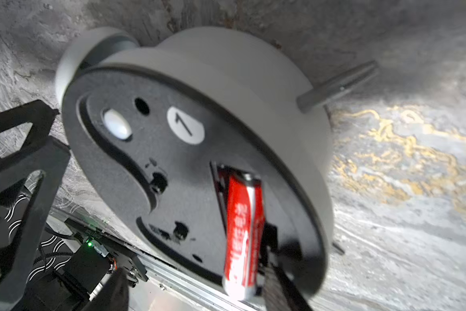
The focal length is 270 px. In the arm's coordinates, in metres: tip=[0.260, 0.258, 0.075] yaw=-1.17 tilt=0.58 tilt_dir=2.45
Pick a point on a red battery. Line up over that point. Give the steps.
Red battery: at (240, 229)
Going straight down, the gripper lands at: (220, 248)
Gap right in the picture ≈ 0.006 m
Gap up in the picture ≈ 0.016 m
Picture right, in the arm's axes = (cos(yaw), sin(yaw)) = (cos(-1.17), sin(-1.17)) = (0.390, -0.921)
Picture up, in the arm's axes = (-sin(yaw), cos(yaw)) = (0.921, 0.390)
Move = gap right * picture right + gap up * picture up = 0.006 * (0.390, -0.921) + 0.016 * (0.921, 0.390) = (0.017, 0.001) m
Goal = tip + move = (0.260, 0.258) + (0.017, 0.001) = (0.277, 0.259) m
Length of the move = sqrt(0.017^2 + 0.001^2) = 0.017 m
Lined up to begin with (within 0.02 m)? 0.017 < 0.02, so yes
